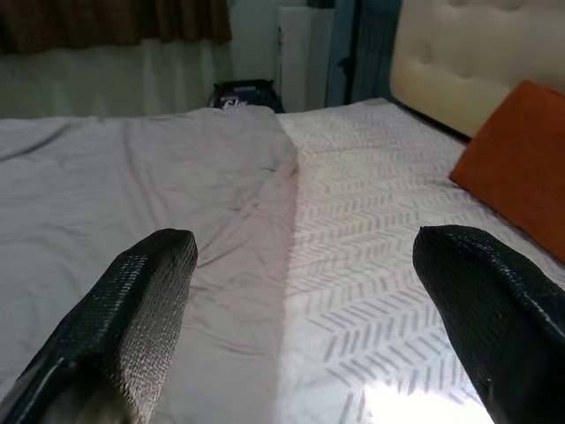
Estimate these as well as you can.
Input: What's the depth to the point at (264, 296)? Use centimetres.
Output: 47.6 centimetres
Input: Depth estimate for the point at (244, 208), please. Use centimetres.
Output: 65.3 centimetres
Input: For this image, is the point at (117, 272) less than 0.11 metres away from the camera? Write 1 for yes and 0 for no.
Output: 1
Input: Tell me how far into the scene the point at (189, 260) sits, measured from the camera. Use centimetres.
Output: 10.0 centimetres
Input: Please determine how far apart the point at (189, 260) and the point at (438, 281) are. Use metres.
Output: 0.067 metres
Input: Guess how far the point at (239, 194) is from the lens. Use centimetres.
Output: 70.4 centimetres
